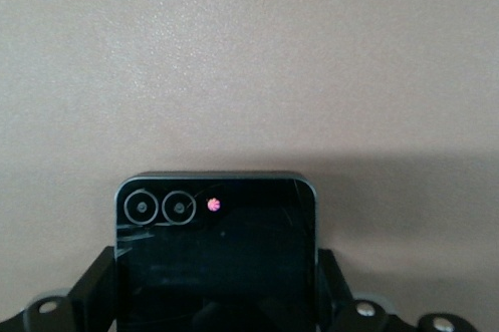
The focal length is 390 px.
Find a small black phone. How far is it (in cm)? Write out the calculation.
Location: (217, 251)
Edges: (116, 267), (315, 267)
Size in pixels = 315 - 116 = 199 px
Real size ≈ 7.2 cm
Distance from the camera = focal length × real size / size in pixels = 390 × 7.2 / 199 = 14.1 cm
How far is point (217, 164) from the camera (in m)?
0.154
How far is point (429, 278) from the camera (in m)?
0.147
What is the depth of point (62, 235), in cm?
15.9
